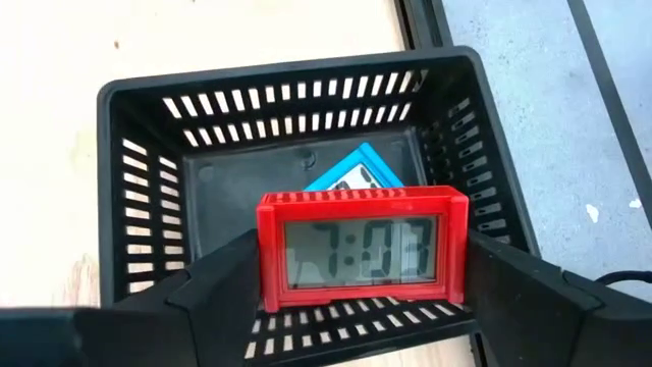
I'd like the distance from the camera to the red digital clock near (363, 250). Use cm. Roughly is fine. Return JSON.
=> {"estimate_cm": 9}
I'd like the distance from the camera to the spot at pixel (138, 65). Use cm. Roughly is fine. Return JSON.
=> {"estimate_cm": 16}
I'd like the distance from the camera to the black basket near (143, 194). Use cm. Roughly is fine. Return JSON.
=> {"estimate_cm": 12}
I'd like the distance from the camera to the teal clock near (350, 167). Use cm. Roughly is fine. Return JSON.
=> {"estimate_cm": 15}
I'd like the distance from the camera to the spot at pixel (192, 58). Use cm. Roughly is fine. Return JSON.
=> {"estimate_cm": 16}
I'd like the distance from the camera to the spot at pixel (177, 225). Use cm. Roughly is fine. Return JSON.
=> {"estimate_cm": 14}
